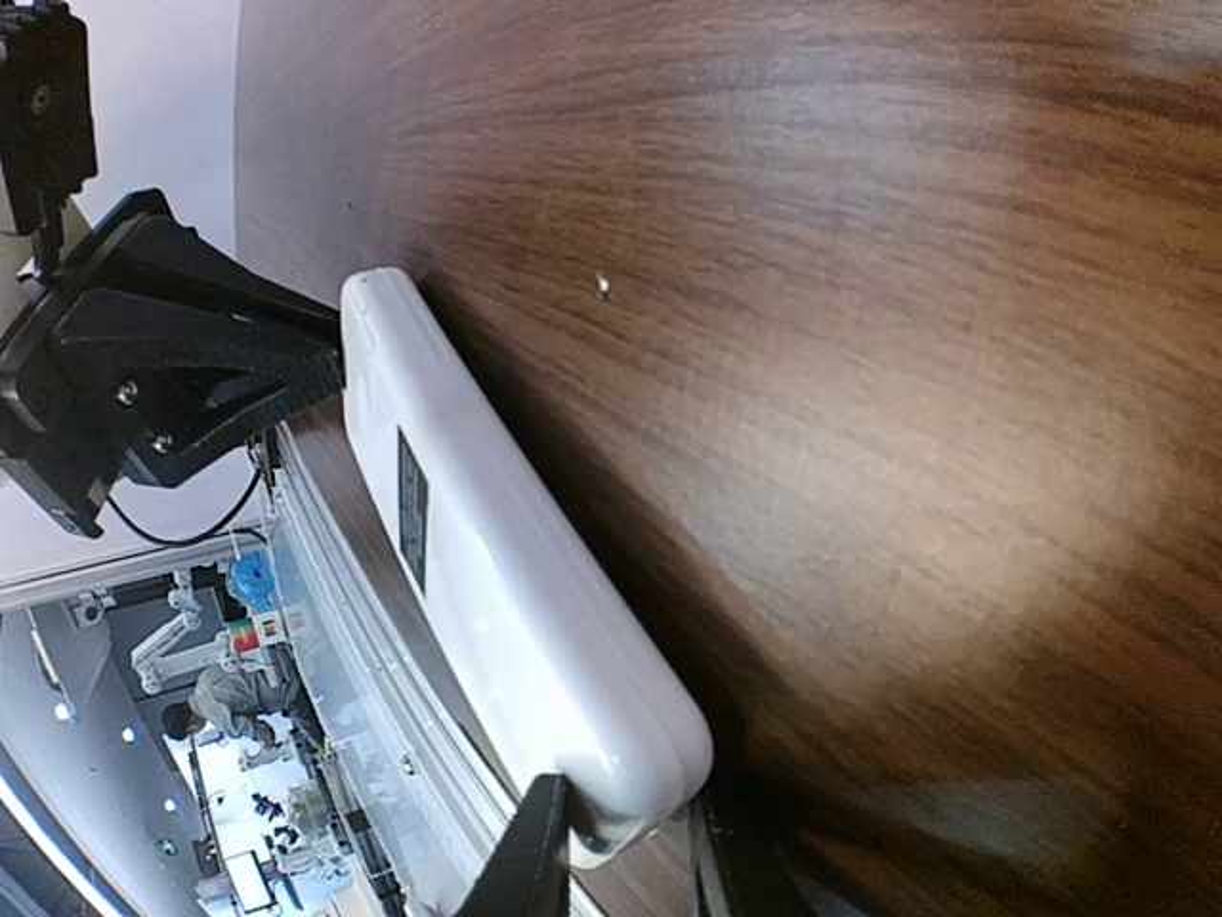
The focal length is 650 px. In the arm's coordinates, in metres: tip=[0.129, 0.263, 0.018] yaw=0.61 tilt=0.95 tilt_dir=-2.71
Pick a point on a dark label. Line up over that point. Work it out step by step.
Dark label: pixel (413, 488)
Spot straight below the gripper: (630, 801)
Offset right in the picture ≈ -0.056 m
Offset up in the picture ≈ 0.040 m
Picture right, in the arm's axes = (cos(yaw), sin(yaw)) = (cos(0.61), sin(0.61)) = (0.820, 0.573)
Picture up, in the arm's axes = (-sin(yaw), cos(yaw)) = (-0.573, 0.820)
Move = offset right · picture right + offset up · picture up = -0.056 · (0.820, 0.573) + 0.040 · (-0.573, 0.820) = (-0.069, 0.001) m
New position = tip + move = (0.129, 0.263) + (-0.069, 0.001) = (0.060, 0.264) m
Distance to move = √((-0.069)² + 0.001²) = 0.069 m
Lined up before moving (within 0.02 m)? 0.069 ≥ 0.02, so no
